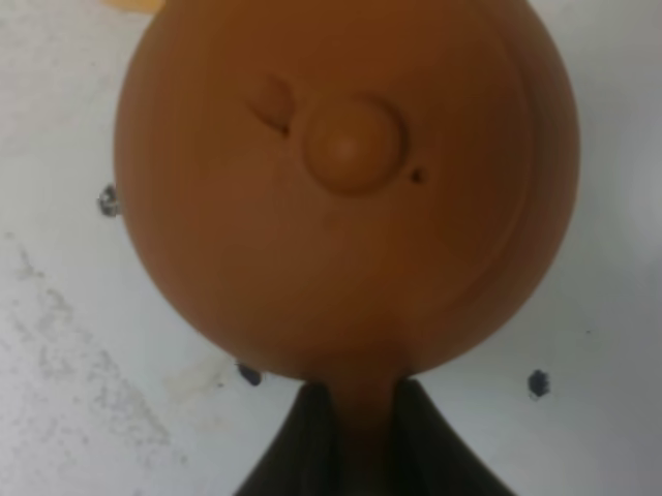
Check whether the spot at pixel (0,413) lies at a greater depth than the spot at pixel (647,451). nope
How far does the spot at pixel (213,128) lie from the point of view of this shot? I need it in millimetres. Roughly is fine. 153 mm
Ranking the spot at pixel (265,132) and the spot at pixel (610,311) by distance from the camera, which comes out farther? the spot at pixel (610,311)
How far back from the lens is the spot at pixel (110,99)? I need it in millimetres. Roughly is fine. 205 mm
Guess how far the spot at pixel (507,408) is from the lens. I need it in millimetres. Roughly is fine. 236 mm
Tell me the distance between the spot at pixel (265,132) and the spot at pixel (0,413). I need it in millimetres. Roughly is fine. 129 mm
